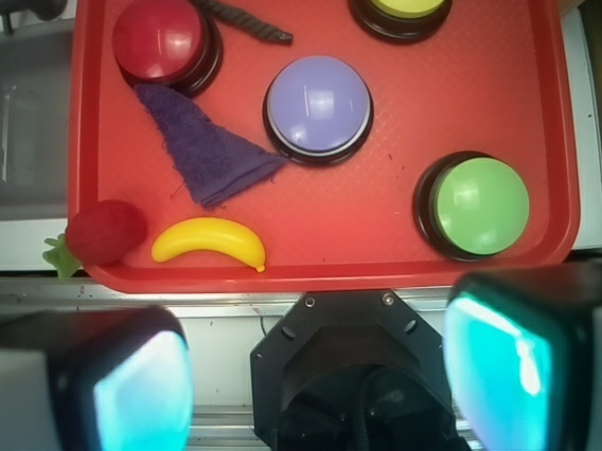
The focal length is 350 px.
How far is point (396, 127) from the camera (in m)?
0.29
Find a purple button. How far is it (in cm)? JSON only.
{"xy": [317, 103], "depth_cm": 25.0}
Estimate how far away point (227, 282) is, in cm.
26.3
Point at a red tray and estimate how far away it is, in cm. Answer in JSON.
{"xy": [499, 82], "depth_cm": 29.4}
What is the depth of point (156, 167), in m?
0.28
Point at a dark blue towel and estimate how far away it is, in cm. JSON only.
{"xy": [200, 149], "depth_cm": 26.7}
